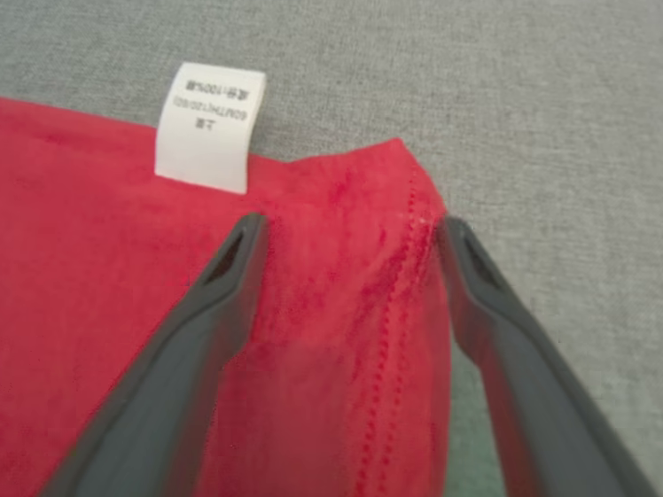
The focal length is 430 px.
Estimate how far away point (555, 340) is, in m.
0.104
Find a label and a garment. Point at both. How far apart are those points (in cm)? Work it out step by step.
Label: pixel (212, 104), depth: about 10.3 cm
Garment: pixel (3, 251), depth: about 10.4 cm
Difference in the image plane: about 6.3 cm
Depth difference = 10.4 - 10.3 = 0.1 cm
Total distance = sqrt(difference in the image plane^2 + depth difference^2) = sqrt(6.3^2 + 0.1^2) = 6.3 cm
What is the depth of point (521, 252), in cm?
11.4
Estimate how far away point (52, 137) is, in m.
0.120
